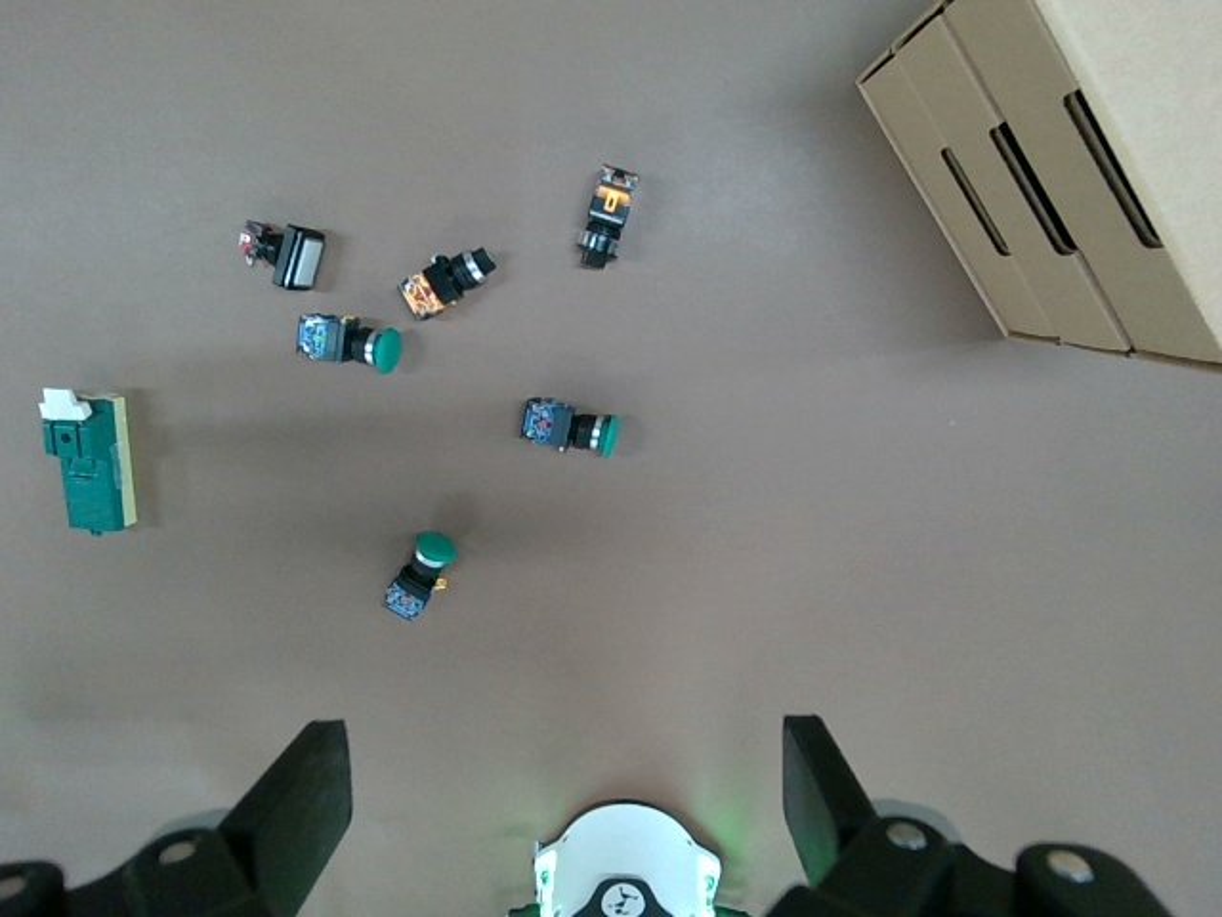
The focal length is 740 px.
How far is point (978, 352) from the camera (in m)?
0.62
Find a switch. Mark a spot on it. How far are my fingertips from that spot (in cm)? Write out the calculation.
Where the fingertips would meet: at (566, 730), depth ≈ 16.4 cm
Switch: at (86, 461), depth ≈ 63.3 cm
Forward = object depth − fingertip depth = 63.3 − 16.4 = 46.9 cm
Right of the fingertips ≈ -44.7 cm
Down from the fingertips ≈ -6.0 cm
Total distance = √(forward² + right² + down²) = √(46.9² + (-44.7)² + (-6.0)²) = 65.1 cm
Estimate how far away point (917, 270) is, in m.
0.60
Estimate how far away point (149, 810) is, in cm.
76.8
